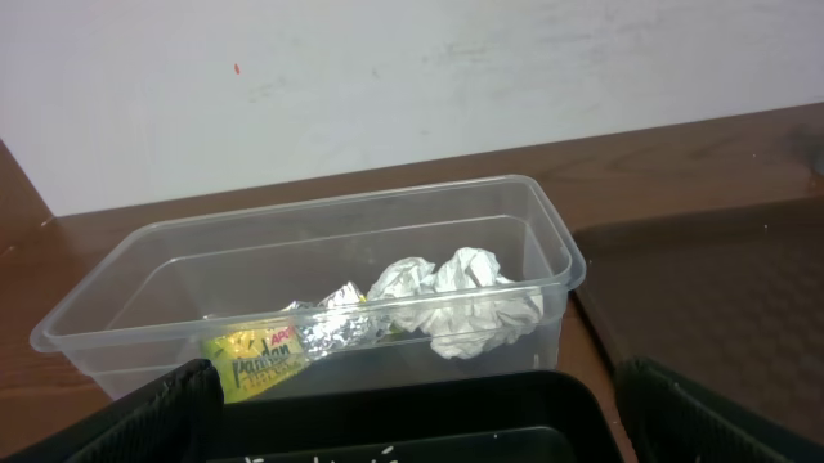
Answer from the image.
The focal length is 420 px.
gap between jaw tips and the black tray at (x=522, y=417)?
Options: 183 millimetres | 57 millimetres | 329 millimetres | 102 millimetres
183 millimetres
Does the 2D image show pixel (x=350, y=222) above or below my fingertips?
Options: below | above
above
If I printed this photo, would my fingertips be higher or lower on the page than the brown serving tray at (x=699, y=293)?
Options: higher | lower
lower
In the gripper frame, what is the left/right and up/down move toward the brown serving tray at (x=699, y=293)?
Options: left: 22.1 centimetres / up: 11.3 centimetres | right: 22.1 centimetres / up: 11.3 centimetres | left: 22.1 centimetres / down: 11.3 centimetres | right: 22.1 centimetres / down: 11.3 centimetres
right: 22.1 centimetres / down: 11.3 centimetres
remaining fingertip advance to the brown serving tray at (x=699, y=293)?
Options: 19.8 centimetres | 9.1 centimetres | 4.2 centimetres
19.8 centimetres
